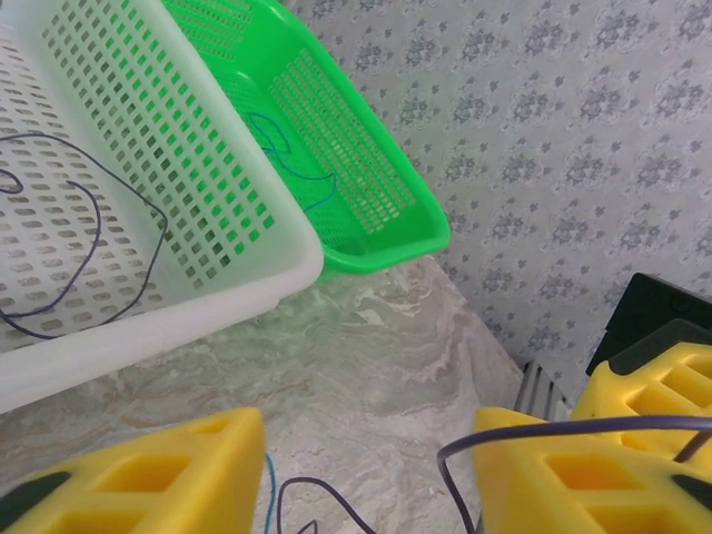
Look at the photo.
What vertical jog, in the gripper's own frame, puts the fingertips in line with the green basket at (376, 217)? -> 9.7 cm down
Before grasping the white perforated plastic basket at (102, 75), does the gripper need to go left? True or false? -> true
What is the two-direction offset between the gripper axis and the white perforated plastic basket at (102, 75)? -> 19.5 cm left, 6.3 cm up
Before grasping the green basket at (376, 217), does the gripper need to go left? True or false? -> false
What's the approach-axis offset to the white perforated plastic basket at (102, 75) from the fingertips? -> 27.7 cm
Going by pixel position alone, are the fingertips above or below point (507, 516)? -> above
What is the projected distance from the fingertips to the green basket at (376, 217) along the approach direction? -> 42.1 cm
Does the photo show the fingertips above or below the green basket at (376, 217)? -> below
